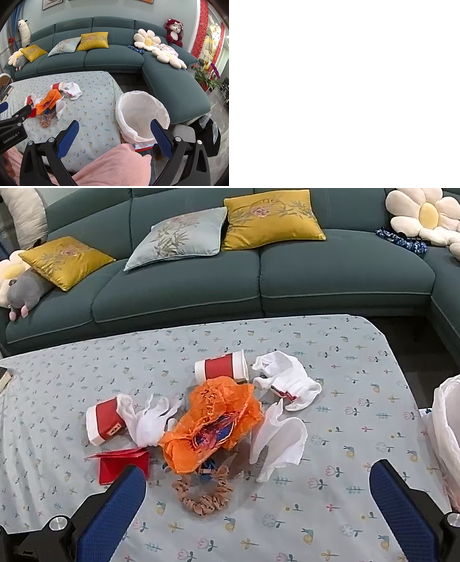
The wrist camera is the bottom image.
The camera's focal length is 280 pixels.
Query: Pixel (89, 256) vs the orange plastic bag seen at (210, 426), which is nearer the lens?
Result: The orange plastic bag seen at (210, 426).
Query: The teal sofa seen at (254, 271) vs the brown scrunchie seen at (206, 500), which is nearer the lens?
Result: The brown scrunchie.
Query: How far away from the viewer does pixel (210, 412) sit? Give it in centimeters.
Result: 36.8 centimeters.
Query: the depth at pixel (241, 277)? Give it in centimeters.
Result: 93.8 centimeters.
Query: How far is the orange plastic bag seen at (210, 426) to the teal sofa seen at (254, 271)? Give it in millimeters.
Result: 738 millimeters.
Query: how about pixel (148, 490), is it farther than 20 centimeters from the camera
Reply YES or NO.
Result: YES.
